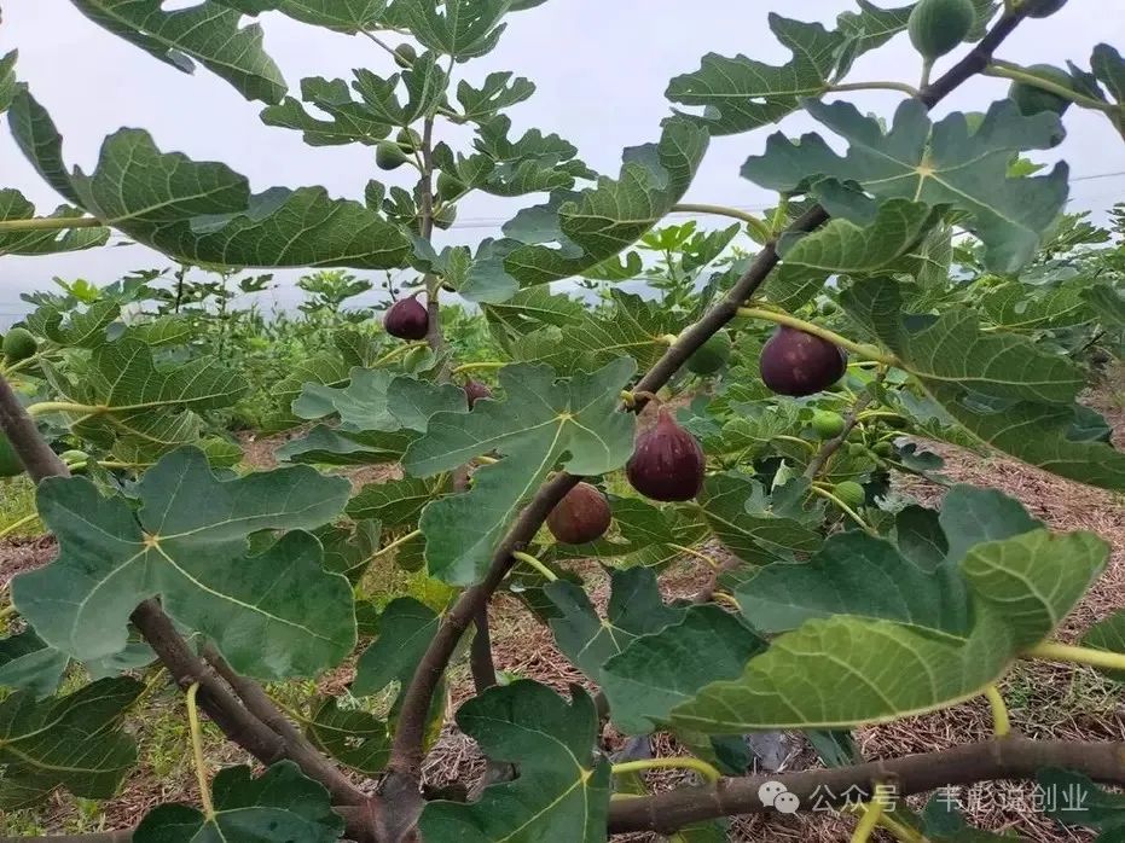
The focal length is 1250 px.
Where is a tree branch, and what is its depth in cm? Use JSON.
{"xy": [557, 484], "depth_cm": 77.5}
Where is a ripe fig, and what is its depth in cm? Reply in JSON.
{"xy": [666, 461], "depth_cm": 79.4}
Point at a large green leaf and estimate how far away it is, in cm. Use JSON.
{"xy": [908, 653], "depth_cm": 54.8}
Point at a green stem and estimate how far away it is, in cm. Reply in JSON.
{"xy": [818, 333], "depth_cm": 75.9}
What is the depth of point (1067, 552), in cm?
53.0
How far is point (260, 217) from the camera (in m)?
0.706
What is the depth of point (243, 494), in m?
0.699
